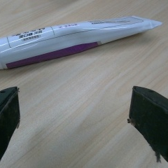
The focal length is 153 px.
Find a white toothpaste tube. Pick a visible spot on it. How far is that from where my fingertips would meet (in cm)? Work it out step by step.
Where the fingertips would meet: pixel (76, 94), depth ≈ 11.4 cm
White toothpaste tube: pixel (62, 39), depth ≈ 15.2 cm
Forward = object depth − fingertip depth = 15.2 − 11.4 = 3.8 cm
Right of the fingertips ≈ -1.1 cm
Down from the fingertips ≈ -5.2 cm
Distance = √(forward² + right² + down²) = √(3.8² + (-1.1)² + (-5.2)²) = 6.5 cm
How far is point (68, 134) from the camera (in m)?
0.125
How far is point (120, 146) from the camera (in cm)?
12.2
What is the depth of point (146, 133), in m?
0.083
